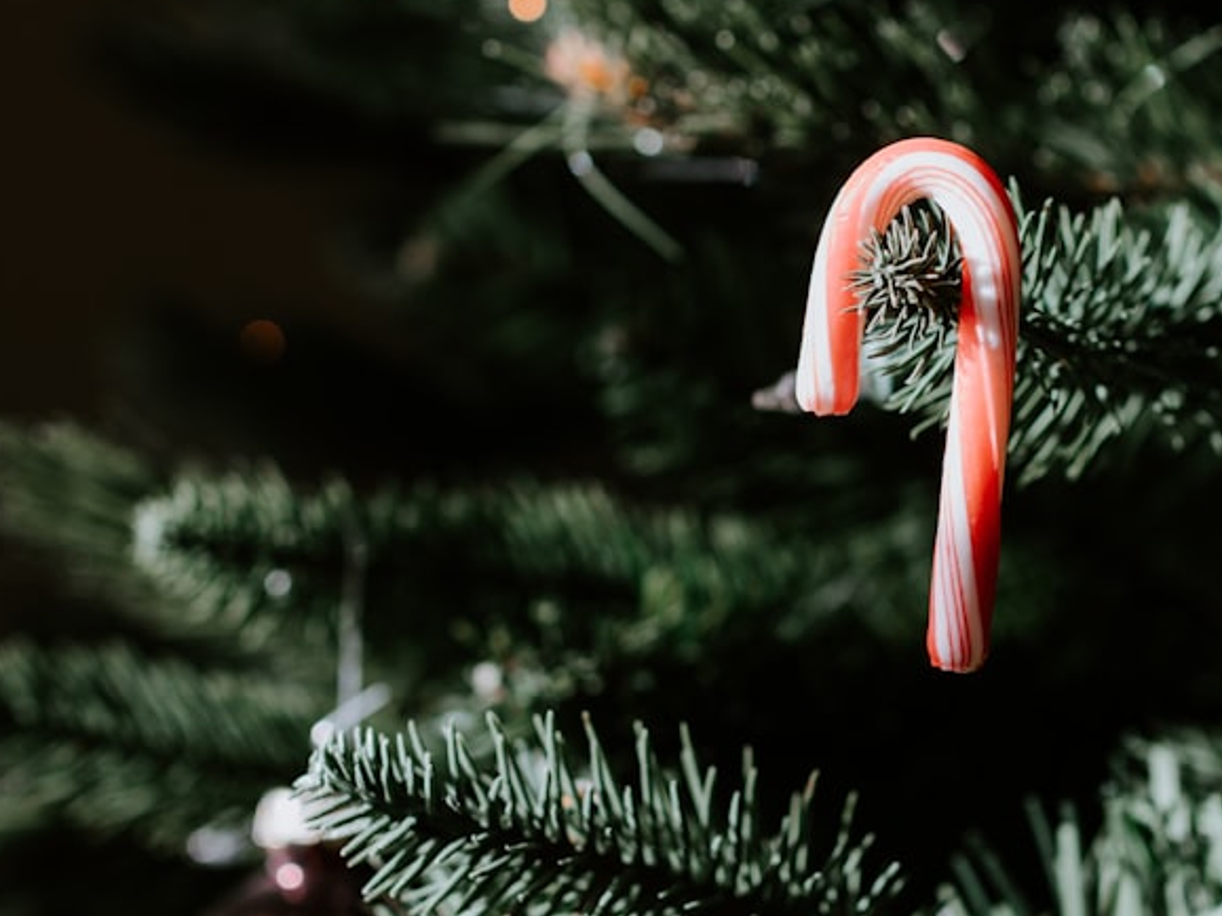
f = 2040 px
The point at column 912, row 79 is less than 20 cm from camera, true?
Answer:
No.
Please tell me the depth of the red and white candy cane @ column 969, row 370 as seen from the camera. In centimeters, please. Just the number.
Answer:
23
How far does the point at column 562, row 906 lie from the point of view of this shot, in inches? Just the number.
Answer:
10
